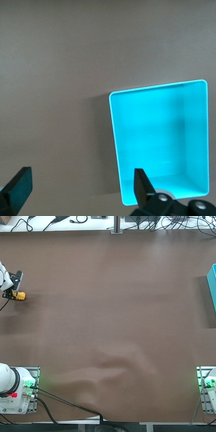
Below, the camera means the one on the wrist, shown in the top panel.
the bin at <157, 135> est. width: 25.9 cm
